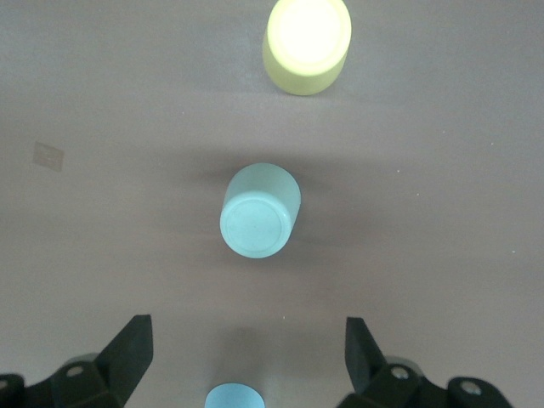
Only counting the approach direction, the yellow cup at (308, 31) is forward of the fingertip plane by 7.4cm.
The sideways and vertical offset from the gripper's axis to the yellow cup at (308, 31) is 3.5cm to the right and 16.8cm up.
